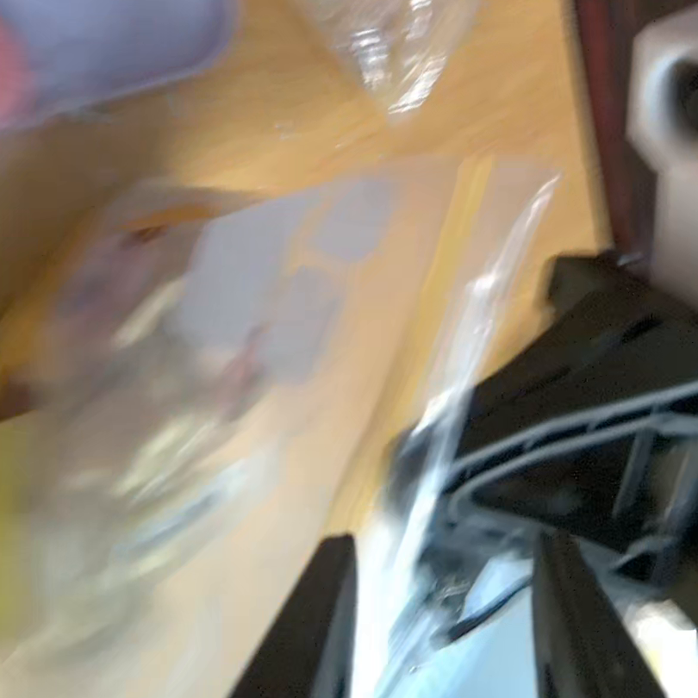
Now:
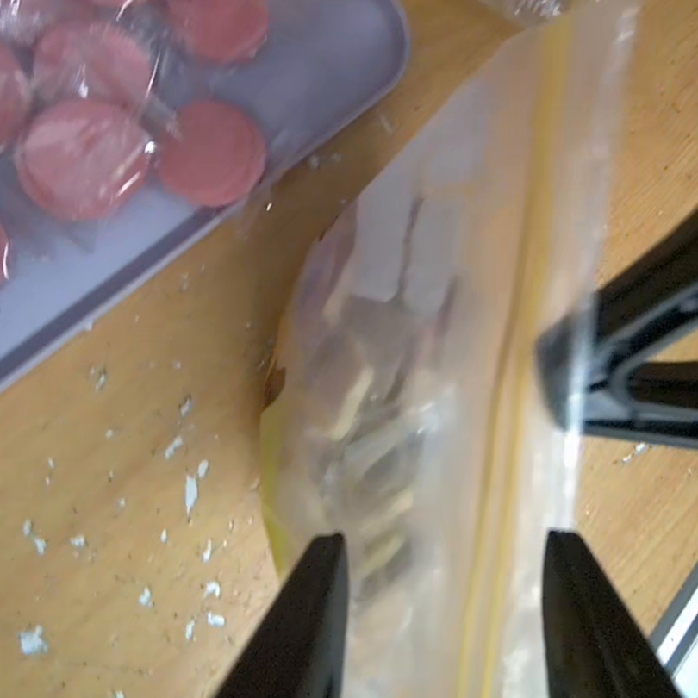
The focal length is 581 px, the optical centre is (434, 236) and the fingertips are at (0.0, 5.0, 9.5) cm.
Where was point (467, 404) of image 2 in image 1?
[285, 477]
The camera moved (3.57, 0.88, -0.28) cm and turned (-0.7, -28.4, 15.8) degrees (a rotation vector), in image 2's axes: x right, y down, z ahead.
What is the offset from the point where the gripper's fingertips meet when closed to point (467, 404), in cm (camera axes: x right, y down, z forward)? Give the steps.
Match in image 1: (285, 477)
Lens distortion: small
With the camera's turn undone = (285, 477) rotated by (0.7, 28.4, -15.8) degrees = (648, 466)
Shift in x = 648 - 467 = 181 px
Pixels from centre = 648 - 434 = 214 px
Depth = (focal length * move right - pixels from centre * move ahead) / shift = (581 * 3.57 - 214 * (-0.28)) / 181 = (2074.17 - (-59.92)) / 181 = 2134.09 / 181 = 11.8 cm
Right of the camera: about 0.6 cm
Down from the camera: about 3.2 cm
Offset = (right, down, depth) - fingertips = (0.6, 3.2, 11.8) - (0.0, 5.0, 9.5) = (0.6, -1.8, 2.3) cm
Between the fingers? no
